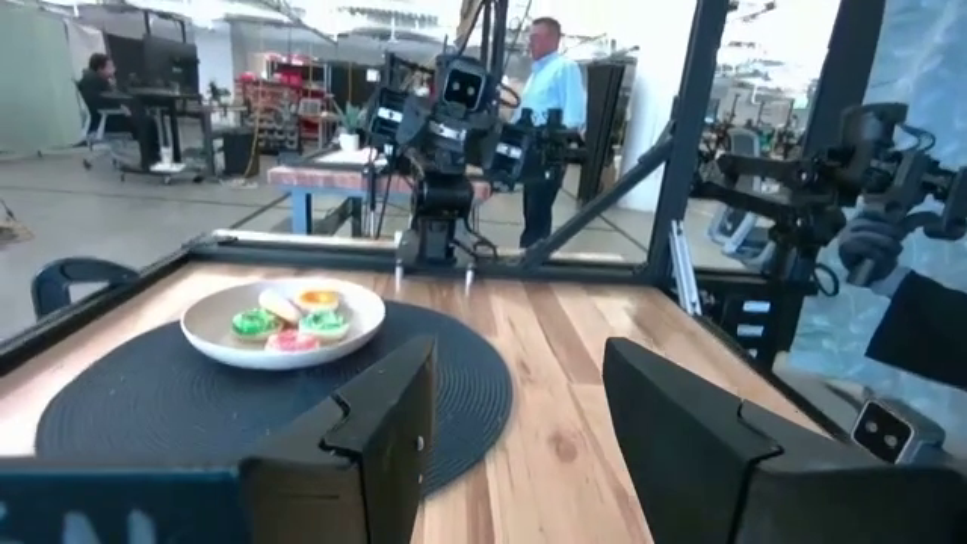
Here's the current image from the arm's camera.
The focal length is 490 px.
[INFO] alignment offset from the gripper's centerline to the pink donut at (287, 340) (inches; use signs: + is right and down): [-7.9, 6.3]
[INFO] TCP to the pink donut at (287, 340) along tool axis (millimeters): 317
